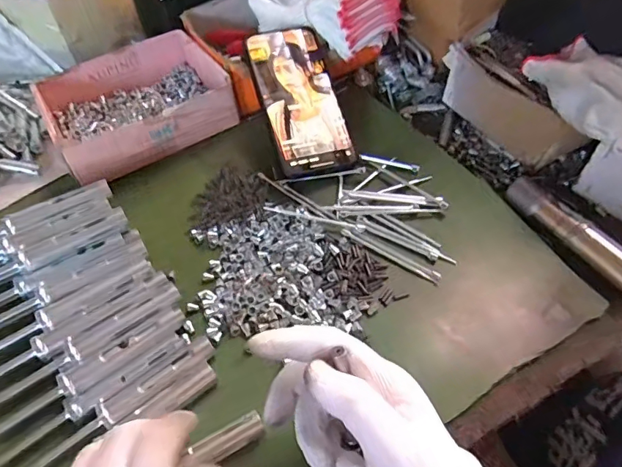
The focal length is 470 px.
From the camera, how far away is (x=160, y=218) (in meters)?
0.422

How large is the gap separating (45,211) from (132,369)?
158 millimetres

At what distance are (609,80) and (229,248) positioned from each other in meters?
0.322

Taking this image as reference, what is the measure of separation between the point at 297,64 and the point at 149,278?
0.827 feet

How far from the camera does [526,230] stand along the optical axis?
402mm

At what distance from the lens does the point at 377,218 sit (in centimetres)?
41.9

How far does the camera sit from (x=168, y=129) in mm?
448

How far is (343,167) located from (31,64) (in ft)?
1.355

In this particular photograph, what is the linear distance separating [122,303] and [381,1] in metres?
0.361

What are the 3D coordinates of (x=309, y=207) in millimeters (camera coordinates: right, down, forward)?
(-2, -24, 425)

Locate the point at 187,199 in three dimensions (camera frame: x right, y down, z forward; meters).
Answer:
(-0.116, -0.032, 0.436)

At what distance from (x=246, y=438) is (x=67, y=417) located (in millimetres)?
124

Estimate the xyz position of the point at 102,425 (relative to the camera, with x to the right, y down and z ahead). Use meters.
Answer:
(-0.140, 0.129, 0.307)

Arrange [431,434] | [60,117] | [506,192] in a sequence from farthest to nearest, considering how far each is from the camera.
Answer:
[60,117] → [506,192] → [431,434]

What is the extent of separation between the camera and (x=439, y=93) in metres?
0.502

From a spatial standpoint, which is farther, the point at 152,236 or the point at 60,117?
the point at 60,117

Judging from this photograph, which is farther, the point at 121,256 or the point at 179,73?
the point at 179,73

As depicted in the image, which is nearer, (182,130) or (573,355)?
(573,355)

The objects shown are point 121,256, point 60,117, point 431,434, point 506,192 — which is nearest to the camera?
point 431,434

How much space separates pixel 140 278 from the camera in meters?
0.366

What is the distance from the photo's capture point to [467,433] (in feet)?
1.046

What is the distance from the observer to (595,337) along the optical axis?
0.357m

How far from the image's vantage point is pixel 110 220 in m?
0.383
